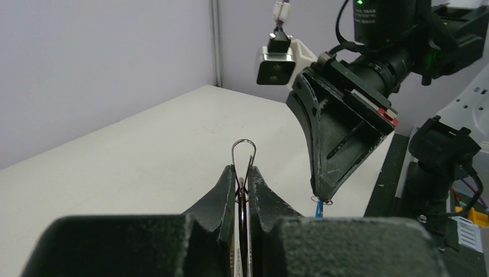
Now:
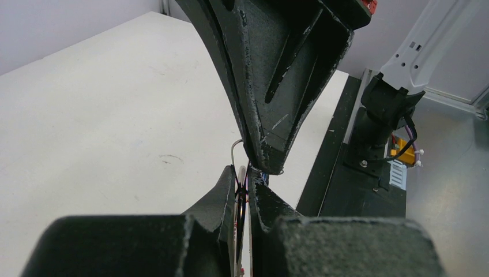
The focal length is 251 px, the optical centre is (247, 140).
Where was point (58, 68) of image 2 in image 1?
[129, 128]
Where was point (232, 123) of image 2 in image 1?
[276, 175]
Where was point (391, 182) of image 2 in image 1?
[462, 242]
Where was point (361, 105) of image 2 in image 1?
[412, 159]
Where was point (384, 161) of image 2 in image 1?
[447, 216]
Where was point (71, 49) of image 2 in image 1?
[141, 114]
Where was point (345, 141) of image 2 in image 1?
[397, 195]
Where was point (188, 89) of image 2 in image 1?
[236, 145]
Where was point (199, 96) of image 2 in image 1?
[245, 151]
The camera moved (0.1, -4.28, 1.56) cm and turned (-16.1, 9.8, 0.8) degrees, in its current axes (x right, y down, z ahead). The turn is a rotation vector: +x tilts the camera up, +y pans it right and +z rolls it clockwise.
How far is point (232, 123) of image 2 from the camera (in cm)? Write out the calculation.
In image 1: (276, 175)
Lens distortion: small
Corrected for the turn = (276, 175) rotated by (16.1, -9.8, -0.8) degrees = (233, 104)
Parallax in y = 104 - 123 = -19 px
Pixels from centre = 104 - 140 = -36 px
Depth = (focal length * move down - pixels from centre * move ahead) / parallax = (251 * (-4.28) - (-36) * 1.56) / (-19) = (-1074.28 - (-56.16)) / (-19) = -1018.12 / (-19) = 53.6 cm
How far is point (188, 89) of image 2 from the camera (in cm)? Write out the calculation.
In image 1: (236, 145)
Lens distortion: small
Corrected for the turn = (236, 145) rotated by (16.1, -9.8, -0.8) degrees = (190, 73)
Parallax in y = 73 - 89 = -16 px
Pixels from centre = 73 - 140 = -67 px
Depth = (focal length * move down - pixels from centre * move ahead) / parallax = (251 * (-4.28) - (-67) * 1.56) / (-16) = (-1074.28 - (-104.52)) / (-16) = -969.76 / (-16) = 60.6 cm
